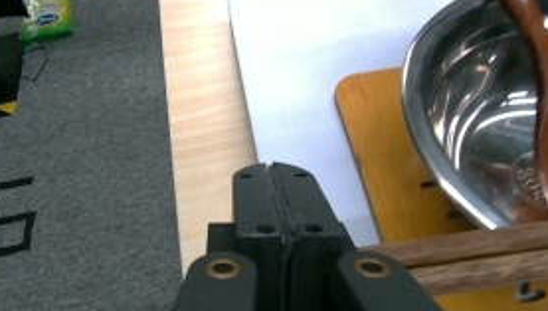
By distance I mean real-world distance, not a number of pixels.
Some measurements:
distance the spot at (84, 157) to the spot at (56, 129) = 14 cm.
farther one between the spot at (272, 246) and the spot at (56, 141) = The spot at (56, 141).
further back: the spot at (479, 64) or the spot at (477, 276) = The spot at (479, 64).
sensor-to-spot at (84, 157) distance = 103 cm.
